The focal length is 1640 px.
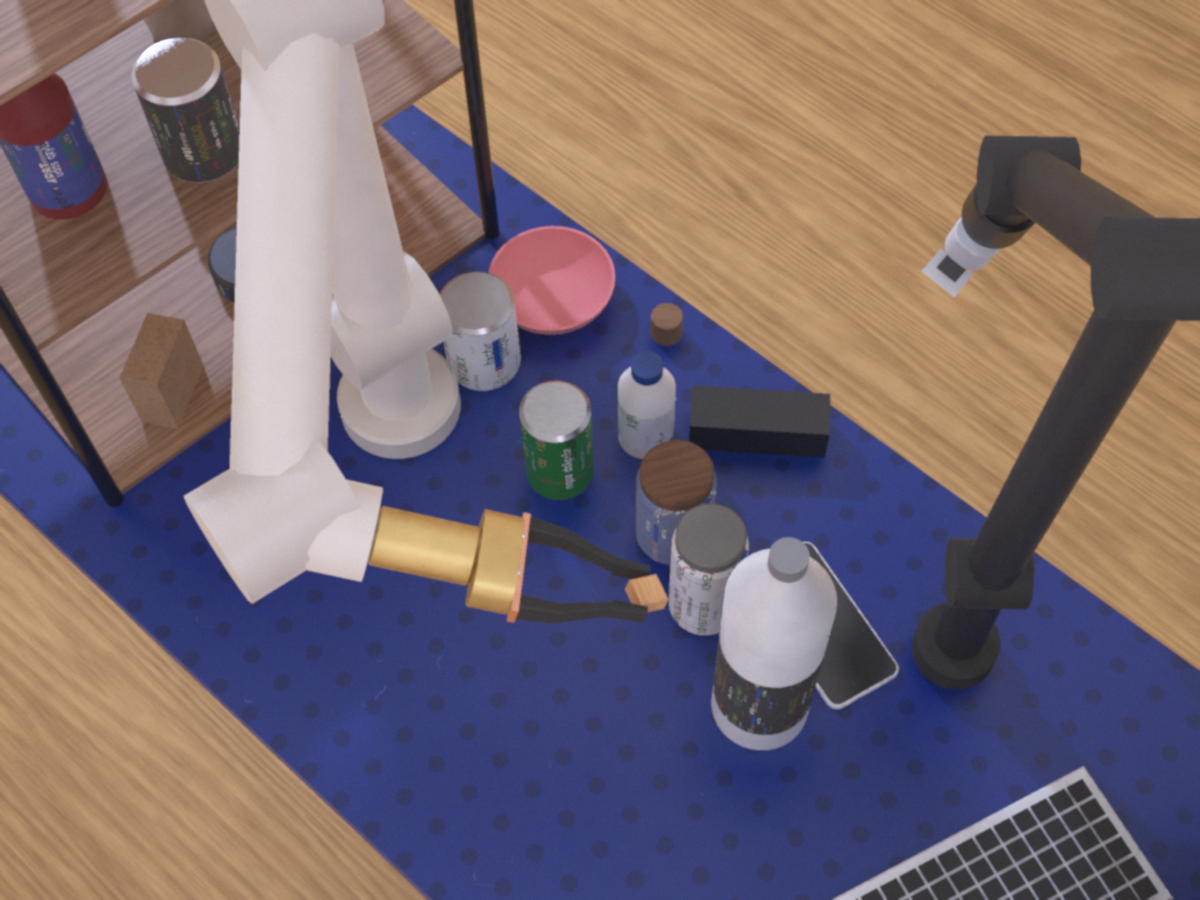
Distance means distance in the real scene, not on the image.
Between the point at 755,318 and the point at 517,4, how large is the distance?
0.85m

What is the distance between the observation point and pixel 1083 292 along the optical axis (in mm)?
2828

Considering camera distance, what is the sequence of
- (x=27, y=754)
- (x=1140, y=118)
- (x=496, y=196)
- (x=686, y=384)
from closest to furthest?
(x=686, y=384)
(x=496, y=196)
(x=27, y=754)
(x=1140, y=118)

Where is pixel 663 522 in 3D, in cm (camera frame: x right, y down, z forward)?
(5.7, 6.5, 147.2)

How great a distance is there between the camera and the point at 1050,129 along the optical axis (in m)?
3.01

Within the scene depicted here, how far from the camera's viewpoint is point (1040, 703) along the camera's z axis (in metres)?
1.48

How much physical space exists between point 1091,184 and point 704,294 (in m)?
1.81

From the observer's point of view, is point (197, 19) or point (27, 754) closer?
point (197, 19)

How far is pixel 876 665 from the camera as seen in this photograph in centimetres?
149.0

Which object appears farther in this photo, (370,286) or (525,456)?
(525,456)

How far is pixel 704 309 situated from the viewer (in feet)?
9.26

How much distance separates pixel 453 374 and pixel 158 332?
0.29 meters

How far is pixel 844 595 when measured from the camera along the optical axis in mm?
1525

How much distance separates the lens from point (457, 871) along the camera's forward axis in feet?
4.63

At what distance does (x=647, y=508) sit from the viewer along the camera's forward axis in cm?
146.8

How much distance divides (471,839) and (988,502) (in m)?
1.44

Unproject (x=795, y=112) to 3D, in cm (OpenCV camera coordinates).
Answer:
(36.3, -62.6, 303.5)
